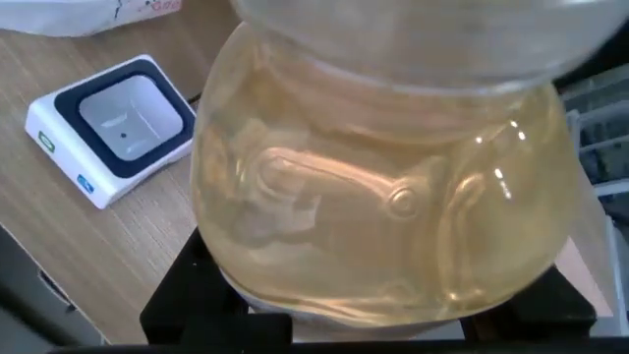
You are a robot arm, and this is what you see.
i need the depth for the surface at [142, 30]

364 mm.

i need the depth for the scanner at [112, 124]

256 mm.

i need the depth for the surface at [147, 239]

315 mm.

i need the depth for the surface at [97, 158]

250 mm.

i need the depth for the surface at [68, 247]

275 mm.

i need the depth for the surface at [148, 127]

269 mm.

